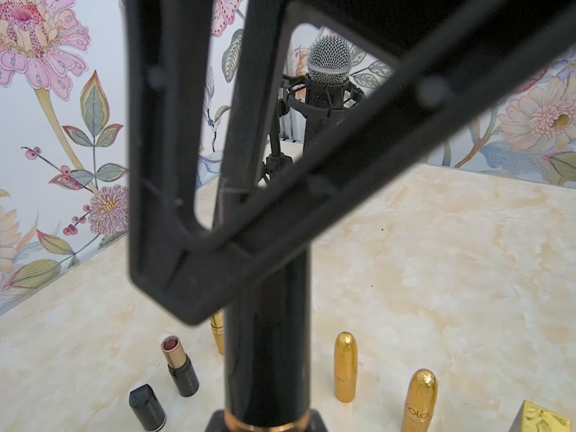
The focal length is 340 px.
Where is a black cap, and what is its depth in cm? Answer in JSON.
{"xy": [143, 401], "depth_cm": 28.2}
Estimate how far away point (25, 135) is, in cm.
45.1
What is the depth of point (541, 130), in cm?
55.5
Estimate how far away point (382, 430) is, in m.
0.278
